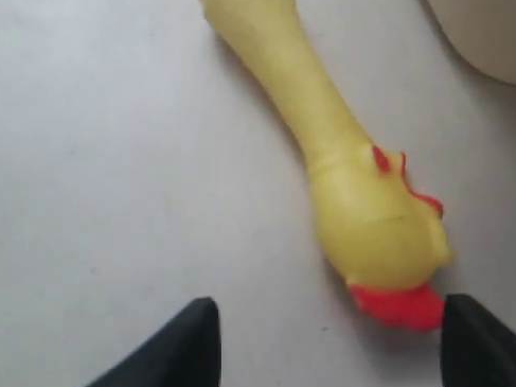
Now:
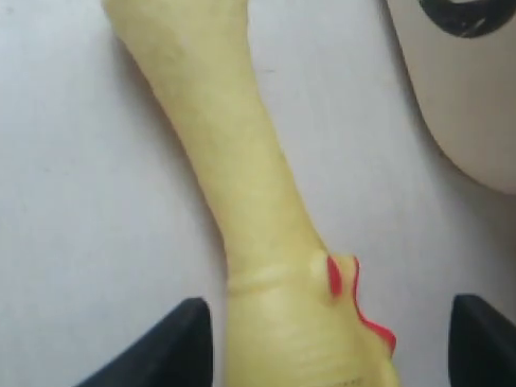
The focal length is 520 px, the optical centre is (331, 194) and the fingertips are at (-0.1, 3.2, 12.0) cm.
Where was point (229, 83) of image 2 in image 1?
[286, 42]
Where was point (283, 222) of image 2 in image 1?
[336, 126]
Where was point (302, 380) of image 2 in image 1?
[360, 217]
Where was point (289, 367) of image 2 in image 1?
[351, 211]
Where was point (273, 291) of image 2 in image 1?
[336, 170]
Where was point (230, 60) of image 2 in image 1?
[284, 27]
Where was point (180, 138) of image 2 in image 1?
[263, 87]
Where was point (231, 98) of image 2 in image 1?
[289, 51]
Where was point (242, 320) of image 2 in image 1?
[318, 191]
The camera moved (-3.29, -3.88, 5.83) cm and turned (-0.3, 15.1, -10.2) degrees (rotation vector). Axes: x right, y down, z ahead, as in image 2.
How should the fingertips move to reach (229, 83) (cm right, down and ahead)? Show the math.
Match in image 1: (286, 42)
Lens distortion: small
With the camera's turn undone = (286, 42) rotated by (0.3, -15.1, 10.2) degrees = (172, 12)
Shift in y = 12 - 83 = -71 px
Pixels from centre = 12 - 194 = -182 px
Depth = (focal length * move down - pixels from centre * move ahead) / shift = (520 * (-3.88) - (-182) * 5.83) / (-71) = (-2017.6 - (-1061.06)) / (-71) = -956.54 / (-71) = 13.5 cm
Right of the camera = (x - centre x) * depth / focal length = (229 - 331) * 13.5 / 520 = -2.6 cm
Down from the camera = (y - centre y) * depth / focal length = (83 - 194) * 13.5 / 520 = -2.9 cm
Offset = (right, down, depth) - fingertips = (-2.6, -2.9, 13.5) - (-0.1, 3.2, 12.0) = (-2.5, -6.1, 1.5) cm
Would the fingertips close on that exact spot? no
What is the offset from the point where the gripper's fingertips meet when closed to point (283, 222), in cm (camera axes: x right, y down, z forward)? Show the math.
Match in image 1: (336, 126)
Lens distortion: small
With the camera's turn undone = (336, 126) rotated by (0.3, -15.1, 10.2) degrees = (210, 111)
Shift in y = 111 - 222 = -111 px
Pixels from centre = 111 - 194 = -83 px
Depth = (focal length * move down - pixels from centre * move ahead) / shift = (520 * (-3.88) - (-83) * 5.83) / (-111) = (-2017.6 - (-483.89)) / (-111) = -1533.71 / (-111) = 13.8 cm
Right of the camera = (x - centre x) * depth / focal length = (283 - 331) * 13.8 / 520 = -1.3 cm
Down from the camera = (y - centre y) * depth / focal length = (222 - 194) * 13.8 / 520 = 0.7 cm
Offset = (right, down, depth) - fingertips = (-1.3, 0.7, 13.8) - (-0.1, 3.2, 12.0) = (-1.2, -2.5, 1.8) cm
Would the fingertips close on that exact spot? no
